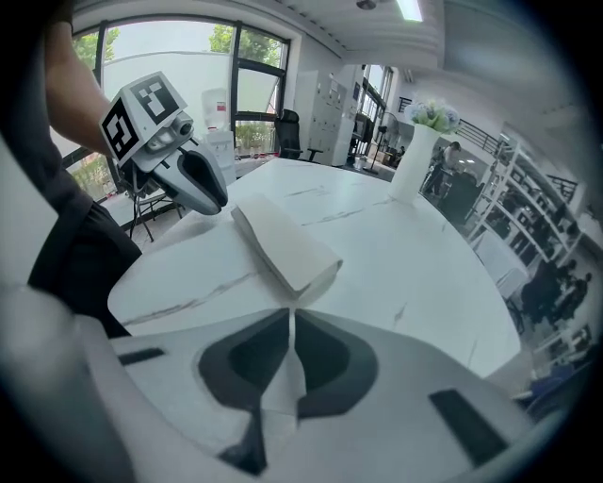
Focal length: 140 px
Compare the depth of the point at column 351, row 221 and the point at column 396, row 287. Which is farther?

the point at column 351, row 221

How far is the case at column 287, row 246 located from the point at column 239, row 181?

28.7 centimeters

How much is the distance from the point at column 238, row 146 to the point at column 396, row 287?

278.6 centimeters

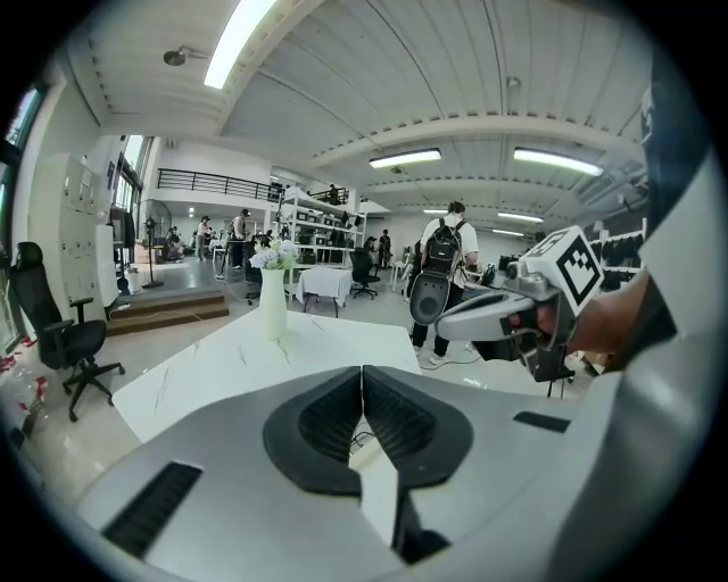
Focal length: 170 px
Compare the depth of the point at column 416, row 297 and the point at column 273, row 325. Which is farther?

the point at column 416, row 297

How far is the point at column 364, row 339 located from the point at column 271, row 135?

349.8 centimeters

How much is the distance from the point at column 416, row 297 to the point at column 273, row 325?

126.9 centimeters

